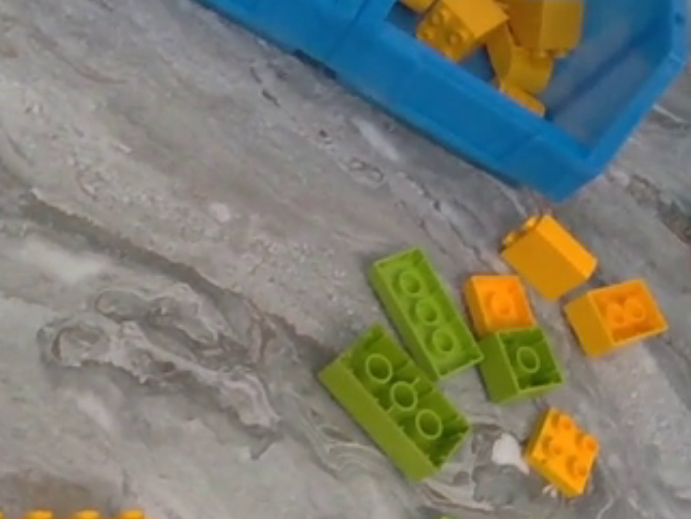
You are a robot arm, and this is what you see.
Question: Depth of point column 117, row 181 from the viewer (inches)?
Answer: 14.6 inches

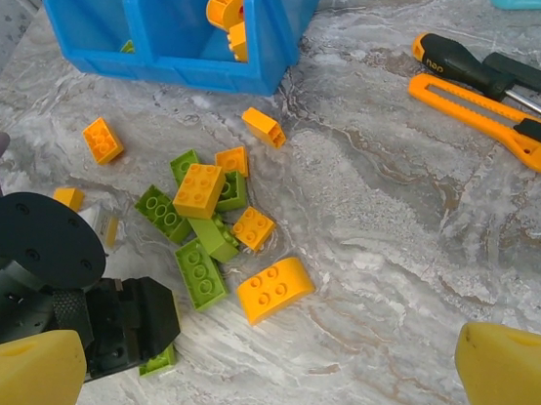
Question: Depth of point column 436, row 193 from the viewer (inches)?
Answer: 12.6 inches

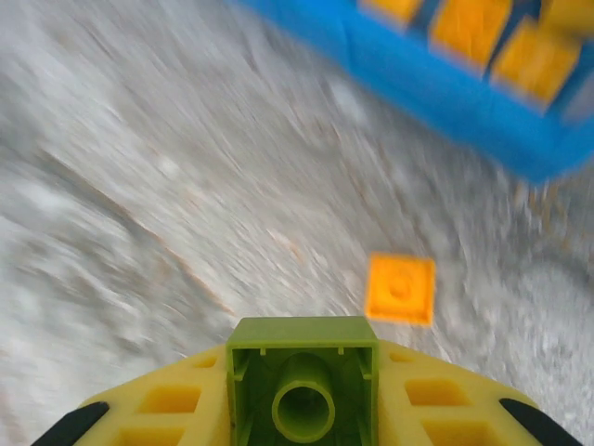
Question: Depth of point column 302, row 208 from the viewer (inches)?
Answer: 8.1 inches

